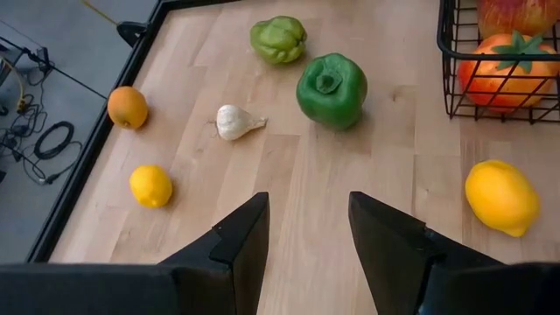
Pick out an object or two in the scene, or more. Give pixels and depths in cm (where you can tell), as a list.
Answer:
- matt yellow lemon (501,197): 24.1 cm
- glossy green pepper (331,90): 30.5 cm
- black wire basket (455,79)
- pale wood table (297,183): 35.2 cm

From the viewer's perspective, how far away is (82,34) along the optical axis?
2513 mm

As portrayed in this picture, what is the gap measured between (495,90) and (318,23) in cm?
28.0

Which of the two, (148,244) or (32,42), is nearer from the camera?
(148,244)

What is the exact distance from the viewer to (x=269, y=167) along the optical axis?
37.4 centimetres

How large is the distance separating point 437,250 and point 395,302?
0.066 feet

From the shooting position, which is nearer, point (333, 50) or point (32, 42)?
point (333, 50)

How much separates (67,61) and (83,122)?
0.823m

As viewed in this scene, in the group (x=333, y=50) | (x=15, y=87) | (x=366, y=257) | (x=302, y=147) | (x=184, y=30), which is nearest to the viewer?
(x=366, y=257)

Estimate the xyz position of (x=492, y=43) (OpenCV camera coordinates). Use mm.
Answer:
(212, -119, 284)

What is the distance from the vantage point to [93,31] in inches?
97.55

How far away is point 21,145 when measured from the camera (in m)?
2.079

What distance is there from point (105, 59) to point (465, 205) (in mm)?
2654

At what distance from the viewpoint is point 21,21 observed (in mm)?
2975

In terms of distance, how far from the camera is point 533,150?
11.42 inches

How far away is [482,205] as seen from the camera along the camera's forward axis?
0.252 metres

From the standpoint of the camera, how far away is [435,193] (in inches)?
11.83

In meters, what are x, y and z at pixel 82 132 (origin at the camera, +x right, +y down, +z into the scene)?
(-1.376, -0.193, 1.936)
